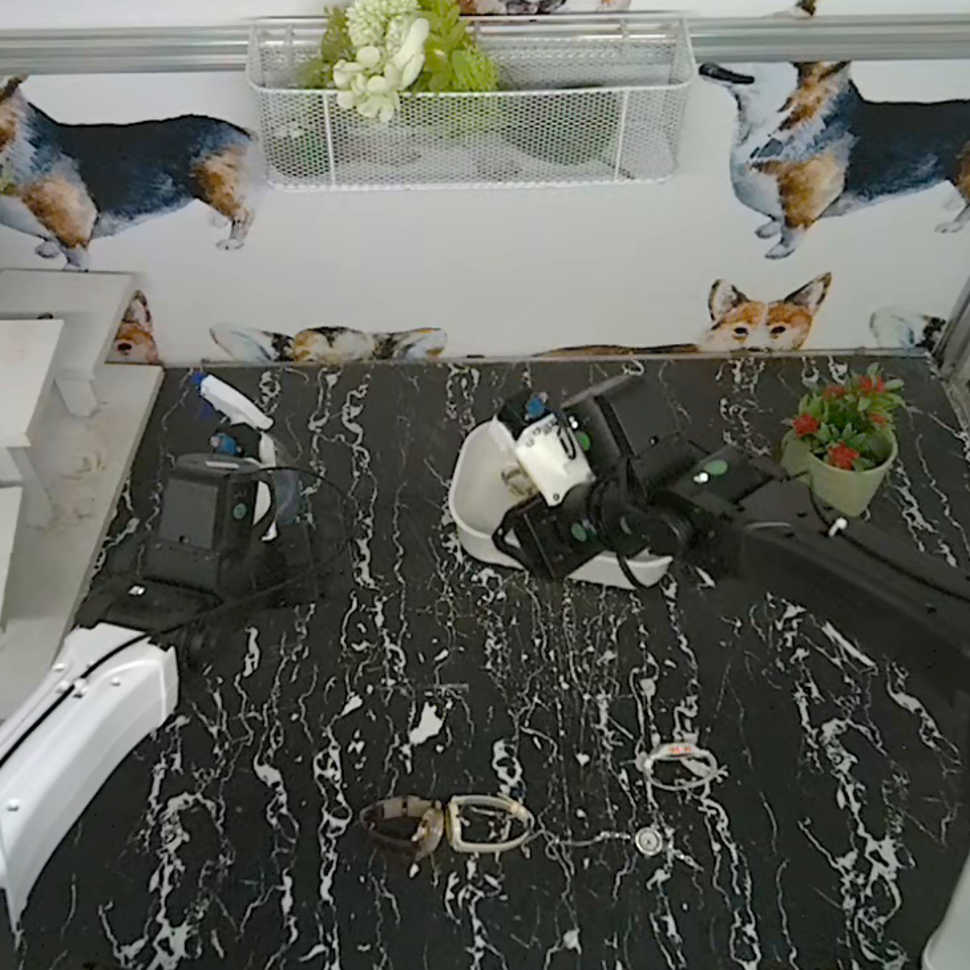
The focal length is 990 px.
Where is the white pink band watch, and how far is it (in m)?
(669, 766), 0.910 m
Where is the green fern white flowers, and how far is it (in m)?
(389, 40), 0.809 m
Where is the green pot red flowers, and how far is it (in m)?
(840, 440), 1.009 m
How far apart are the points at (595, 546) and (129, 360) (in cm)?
74.8
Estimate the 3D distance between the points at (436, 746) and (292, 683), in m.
0.154
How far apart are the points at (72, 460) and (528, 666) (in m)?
0.568
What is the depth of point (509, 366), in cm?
125.2
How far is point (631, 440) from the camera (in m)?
0.693
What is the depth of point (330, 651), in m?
0.992
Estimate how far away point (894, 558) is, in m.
0.563
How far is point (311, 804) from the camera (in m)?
0.892
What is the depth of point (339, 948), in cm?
81.8
